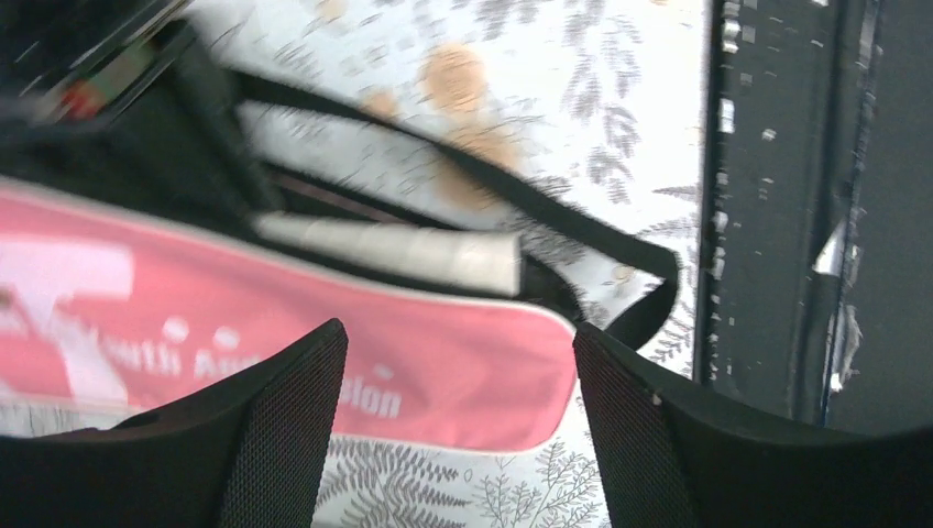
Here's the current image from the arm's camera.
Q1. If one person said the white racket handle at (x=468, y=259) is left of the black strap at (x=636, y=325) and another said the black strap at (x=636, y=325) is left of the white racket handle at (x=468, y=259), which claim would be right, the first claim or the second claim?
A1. the first claim

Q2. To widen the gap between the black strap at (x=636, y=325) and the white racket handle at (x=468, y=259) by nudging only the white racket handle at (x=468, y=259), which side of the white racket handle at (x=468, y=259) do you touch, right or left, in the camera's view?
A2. right

